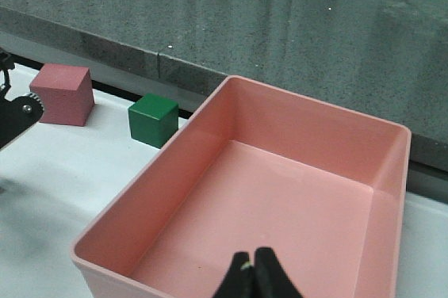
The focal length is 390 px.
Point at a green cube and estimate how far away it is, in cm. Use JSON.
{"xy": [154, 114], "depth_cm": 51.1}
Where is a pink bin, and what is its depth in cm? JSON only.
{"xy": [296, 174], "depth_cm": 52.7}
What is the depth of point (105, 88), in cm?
61.3
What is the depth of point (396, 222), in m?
0.363
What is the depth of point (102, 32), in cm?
55.6
